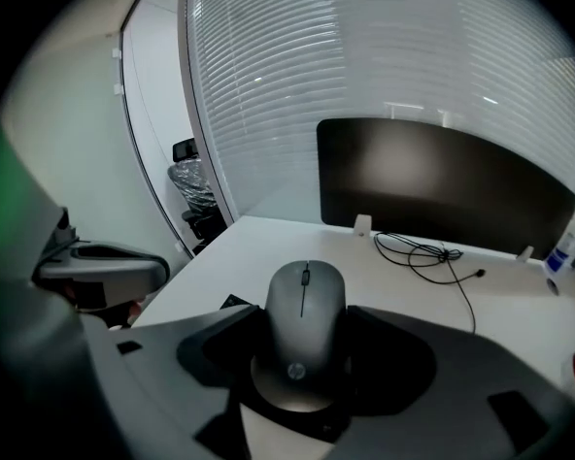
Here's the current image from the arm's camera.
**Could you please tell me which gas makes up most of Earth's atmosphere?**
Nitrogen

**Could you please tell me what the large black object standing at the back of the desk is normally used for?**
It is a monitor, normally used to display images and text from a computer.

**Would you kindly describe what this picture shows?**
A gripper's dark jaws are around a grey computer mouse above a white desk, with a black monitor, a coiled black cable and glass with blinds behind it.

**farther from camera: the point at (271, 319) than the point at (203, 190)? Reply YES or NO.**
NO

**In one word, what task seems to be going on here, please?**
Grasping

